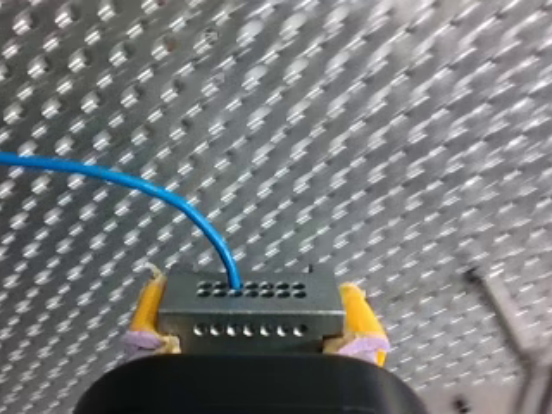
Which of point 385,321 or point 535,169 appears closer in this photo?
point 535,169

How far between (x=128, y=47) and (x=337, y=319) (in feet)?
0.595

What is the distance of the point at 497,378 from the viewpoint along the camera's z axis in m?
0.370

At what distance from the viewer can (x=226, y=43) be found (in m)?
0.244

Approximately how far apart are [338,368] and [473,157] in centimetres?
22.5

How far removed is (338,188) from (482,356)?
16.9 centimetres

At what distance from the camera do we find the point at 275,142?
270mm

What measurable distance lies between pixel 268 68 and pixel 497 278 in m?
0.183

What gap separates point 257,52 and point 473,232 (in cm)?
16.1

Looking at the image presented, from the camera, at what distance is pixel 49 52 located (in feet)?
0.792

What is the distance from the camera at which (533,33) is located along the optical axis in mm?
249

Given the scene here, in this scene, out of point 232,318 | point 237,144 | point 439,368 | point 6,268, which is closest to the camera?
point 232,318

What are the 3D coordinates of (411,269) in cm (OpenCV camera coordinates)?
(8.1, 3.8, 31.7)

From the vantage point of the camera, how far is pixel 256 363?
8.3cm

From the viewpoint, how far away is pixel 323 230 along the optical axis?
301 millimetres

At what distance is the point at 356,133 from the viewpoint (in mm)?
270

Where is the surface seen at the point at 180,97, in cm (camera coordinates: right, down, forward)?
(-4.7, -5.4, 25.6)

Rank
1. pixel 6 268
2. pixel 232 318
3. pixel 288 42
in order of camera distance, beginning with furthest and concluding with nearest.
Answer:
1. pixel 6 268
2. pixel 288 42
3. pixel 232 318

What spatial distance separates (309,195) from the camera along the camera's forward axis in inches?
11.34

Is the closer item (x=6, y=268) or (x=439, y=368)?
(x=6, y=268)

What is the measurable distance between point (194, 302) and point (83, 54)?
0.174m

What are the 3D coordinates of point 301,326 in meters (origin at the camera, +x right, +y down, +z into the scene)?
(0.006, 0.027, 0.117)
